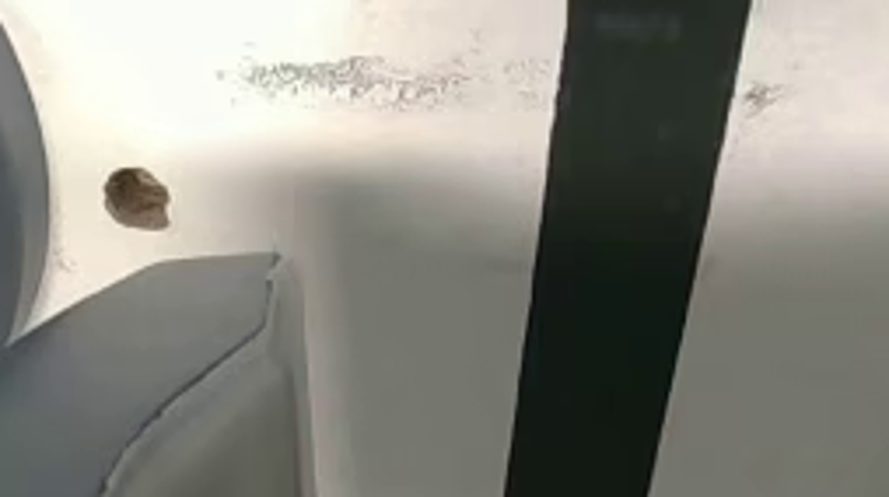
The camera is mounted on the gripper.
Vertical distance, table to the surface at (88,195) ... 0.000 m.
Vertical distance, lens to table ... 0.154 m.
